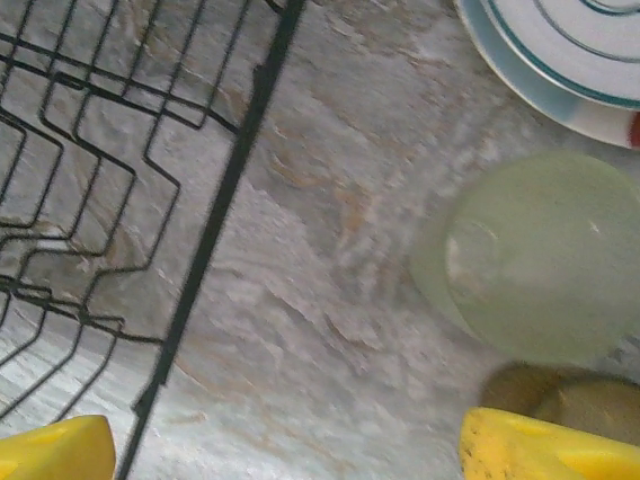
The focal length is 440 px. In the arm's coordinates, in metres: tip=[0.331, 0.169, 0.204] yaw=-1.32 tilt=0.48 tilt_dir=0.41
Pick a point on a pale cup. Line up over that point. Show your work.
Pale cup: at (533, 255)
Going straight down, the gripper lands at: (310, 332)
Offset right in the image ≈ 0.087 m
Offset up in the image ≈ 0.040 m
Image right, in the arm's axes = (cos(yaw), sin(yaw)) = (cos(-1.32), sin(-1.32)) = (0.248, -0.969)
Image up, in the arm's axes = (-sin(yaw), cos(yaw)) = (0.969, 0.248)
Move = offset right · image right + offset up · image up = 0.087 · (0.248, -0.969) + 0.040 · (0.969, 0.248) = (0.060, -0.074) m
Goal = tip + move = (0.331, 0.169) + (0.060, -0.074) = (0.391, 0.095) m
Length of the move = √(0.060² + (-0.074)²) = 0.095 m
Lined up before moving (within 0.02 m)? 0.095 ≥ 0.02, so no
